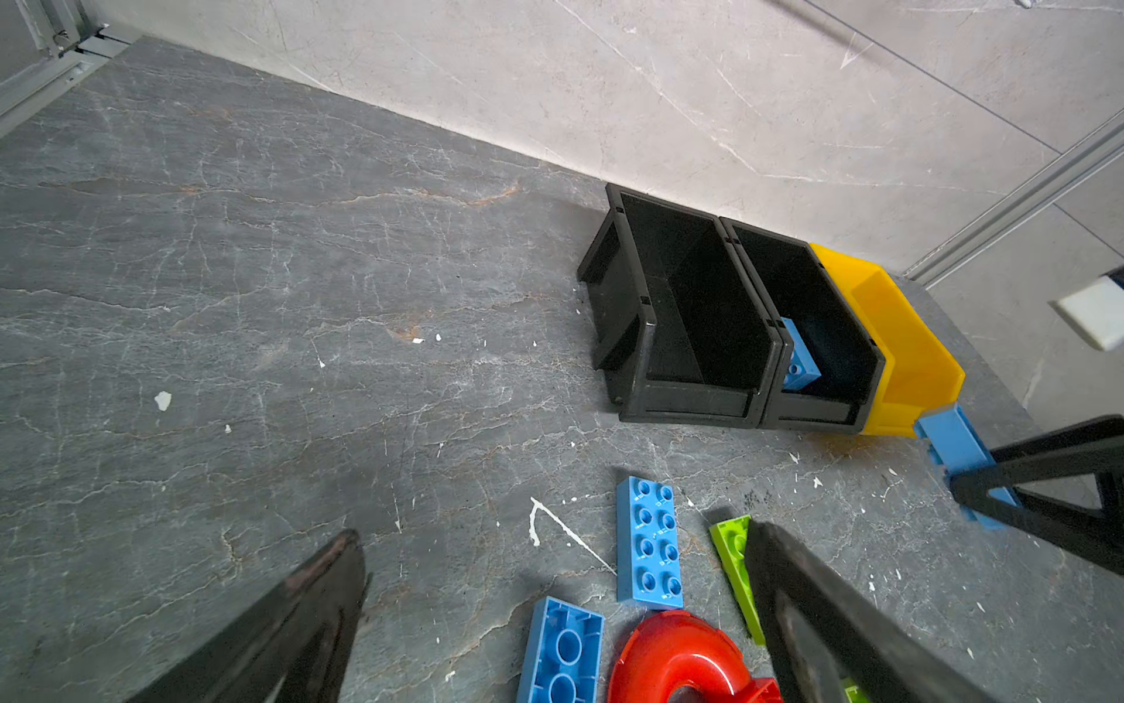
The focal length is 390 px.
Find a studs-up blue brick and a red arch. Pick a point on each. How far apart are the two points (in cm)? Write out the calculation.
Studs-up blue brick: pixel (650, 579), depth ≈ 22.2 cm
Red arch: pixel (677, 652), depth ≈ 21.1 cm
Difference across the image ≈ 3.3 cm
Depth difference = 22.2 - 21.1 = 1.1 cm
Total distance = sqrt(difference across the image^2 + depth difference^2) = sqrt(3.3^2 + 1.1^2) = 3.5 cm
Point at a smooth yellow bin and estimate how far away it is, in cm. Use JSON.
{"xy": [922, 374], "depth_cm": 40.2}
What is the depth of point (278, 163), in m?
0.322
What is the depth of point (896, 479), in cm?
37.7
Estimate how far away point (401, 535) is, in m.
0.207
